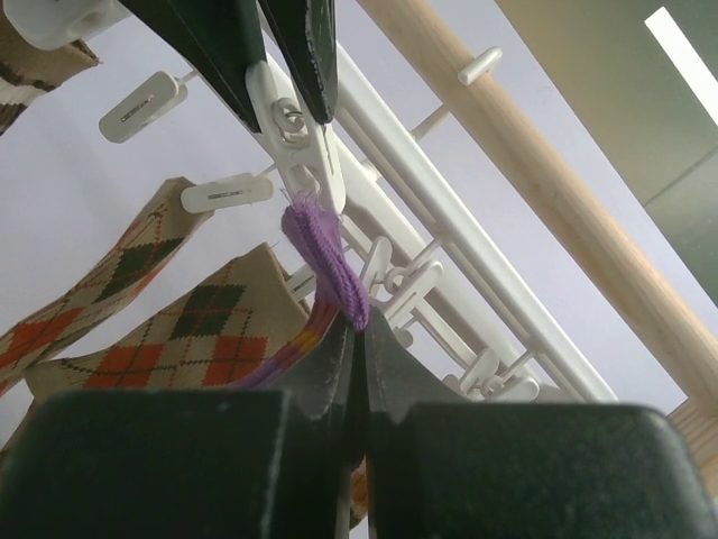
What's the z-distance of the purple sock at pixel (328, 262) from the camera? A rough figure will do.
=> roughly 13cm
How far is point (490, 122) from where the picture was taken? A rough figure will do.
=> roughly 23cm
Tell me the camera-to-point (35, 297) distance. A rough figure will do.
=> roughly 59cm
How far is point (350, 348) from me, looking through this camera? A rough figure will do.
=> roughly 11cm
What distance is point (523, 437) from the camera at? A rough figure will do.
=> roughly 3cm
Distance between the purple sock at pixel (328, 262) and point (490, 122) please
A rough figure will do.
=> roughly 14cm
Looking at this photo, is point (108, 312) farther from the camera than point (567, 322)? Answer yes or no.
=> no
